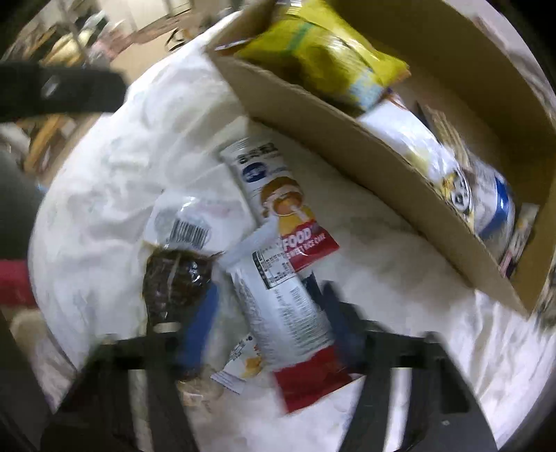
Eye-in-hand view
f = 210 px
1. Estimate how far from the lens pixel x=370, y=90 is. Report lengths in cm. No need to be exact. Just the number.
10
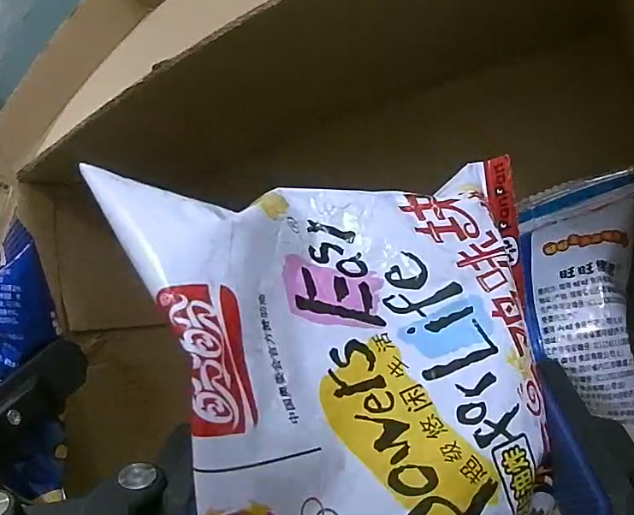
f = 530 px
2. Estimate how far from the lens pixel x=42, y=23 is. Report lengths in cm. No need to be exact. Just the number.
58
